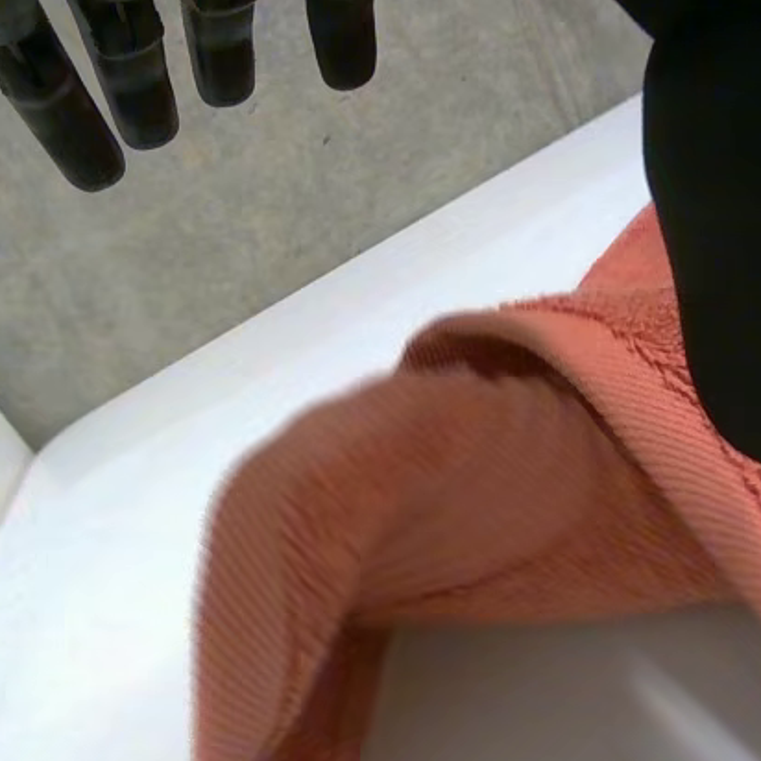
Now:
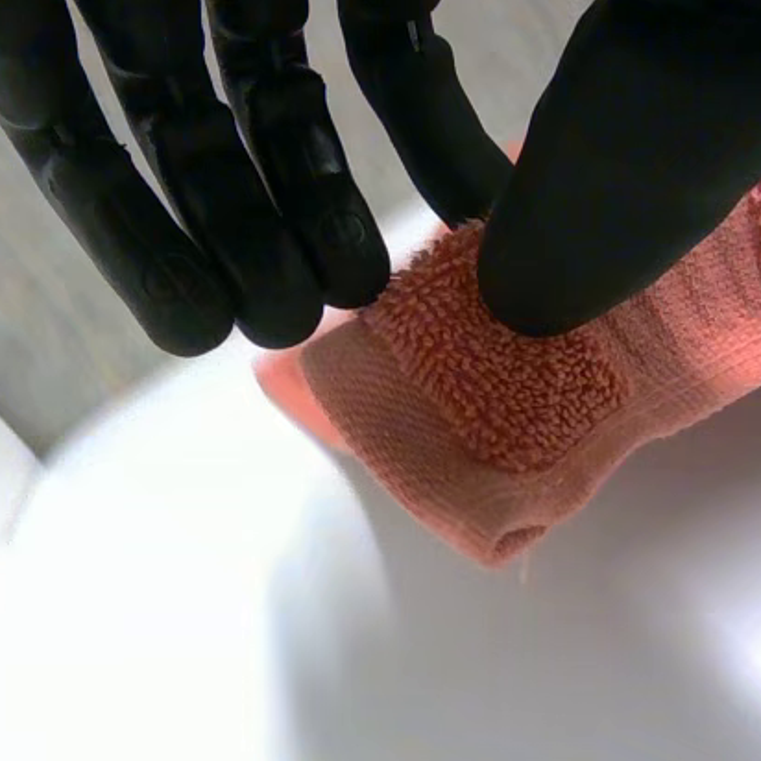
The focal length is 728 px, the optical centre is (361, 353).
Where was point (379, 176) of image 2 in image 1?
[375, 198]
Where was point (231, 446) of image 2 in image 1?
[214, 449]
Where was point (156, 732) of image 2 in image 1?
[121, 707]
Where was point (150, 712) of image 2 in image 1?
[118, 689]
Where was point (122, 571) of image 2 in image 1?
[103, 561]
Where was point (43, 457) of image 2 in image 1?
[38, 451]
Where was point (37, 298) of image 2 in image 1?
[41, 297]
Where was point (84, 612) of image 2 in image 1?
[64, 597]
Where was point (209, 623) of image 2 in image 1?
[178, 612]
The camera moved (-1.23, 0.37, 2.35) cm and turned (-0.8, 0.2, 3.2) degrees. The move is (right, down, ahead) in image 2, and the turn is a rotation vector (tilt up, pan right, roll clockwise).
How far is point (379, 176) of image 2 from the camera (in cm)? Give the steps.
Same point in image 1: (375, 198)
Lens distortion: small
Corrected for the turn = (375, 198) rotated by (0.8, -0.2, -3.2) degrees = (364, 187)
Shift in x = 364 - 379 = -15 px
Pixels from centre = 364 - 361 = 3 px
Depth = (focal length · move right - pixels from centre · move ahead) / shift = (728 · (-1.23) - 3 · 2.35) / (-15) = (-895.44 - 7.05) / (-15) = -902.49 / (-15) = 60.2 cm
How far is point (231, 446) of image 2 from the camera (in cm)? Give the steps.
Same point in image 1: (214, 449)
Lens distortion: small
Corrected for the turn = (214, 449) rotated by (0.8, -0.2, -3.2) degrees = (217, 447)
Shift in x = 217 - 231 = -14 px
Pixels from centre = 217 - 361 = -144 px
Depth = (focal length · move right - pixels from centre · move ahead) / shift = (728 · (-1.23) - (-144) · 2.35) / (-14) = (-895.44 - (-338.4)) / (-14) = -557.04 / (-14) = 39.8 cm
